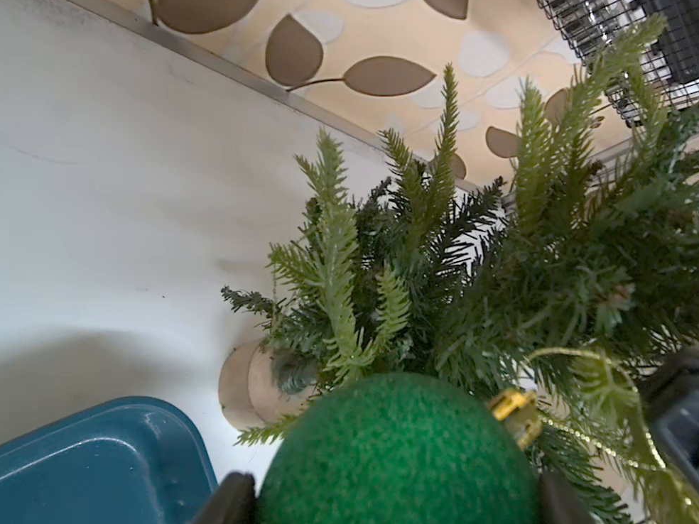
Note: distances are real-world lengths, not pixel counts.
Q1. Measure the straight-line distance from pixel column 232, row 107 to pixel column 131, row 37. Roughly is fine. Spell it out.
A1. Eleven centimetres

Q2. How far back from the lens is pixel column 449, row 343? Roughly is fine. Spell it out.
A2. Twenty-one centimetres

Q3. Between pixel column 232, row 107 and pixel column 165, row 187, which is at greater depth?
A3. Pixel column 232, row 107

